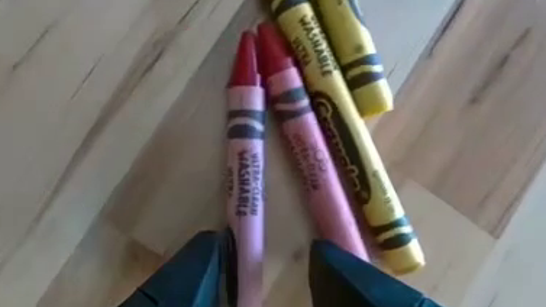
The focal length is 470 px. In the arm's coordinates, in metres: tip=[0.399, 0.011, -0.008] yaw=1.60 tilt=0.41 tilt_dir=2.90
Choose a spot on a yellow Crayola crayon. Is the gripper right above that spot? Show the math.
Yellow Crayola crayon: at (342, 123)
Where the gripper would land: (274, 255)
Offset right in the image ~ 0.015 m
Offset up in the image ~ 0.032 m
Image right, in the arm's axes = (cos(yaw), sin(yaw)) = (cos(1.60), sin(1.60)) = (-0.029, 1.000)
Image up, in the arm's axes = (-sin(yaw), cos(yaw)) = (-1.000, -0.029)
Move = offset right * image right + offset up * image up = 0.015 * (-0.029, 1.000) + 0.032 * (-1.000, -0.029) = (-0.032, 0.014) m
Target = tip + move = (0.399, 0.011) + (-0.032, 0.014) = (0.367, 0.025) m
Length of the move = sqrt((-0.032)**2 + 0.014**2) = 0.035 m
Lined up (within 0.02 m)? 0.035 >= 0.02, so no
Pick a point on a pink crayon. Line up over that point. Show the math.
Pink crayon: at (329, 204)
Where the gripper would land: (274, 255)
Offset right in the image ~ 0.011 m
Offset up in the image ~ 0.013 m
Image right, in the arm's axes = (cos(yaw), sin(yaw)) = (cos(1.60), sin(1.60)) = (-0.029, 1.000)
Image up, in the arm's axes = (-sin(yaw), cos(yaw)) = (-1.000, -0.029)
Move = offset right * image right + offset up * image up = 0.011 * (-0.029, 1.000) + 0.013 * (-1.000, -0.029) = (-0.013, 0.011) m
Target = tip + move = (0.399, 0.011) + (-0.013, 0.011) = (0.386, 0.022) m
Length of the move = sqrt((-0.013)**2 + 0.011**2) = 0.017 m
Already lined up (within 0.02 m)? 0.017 < 0.02, so yes
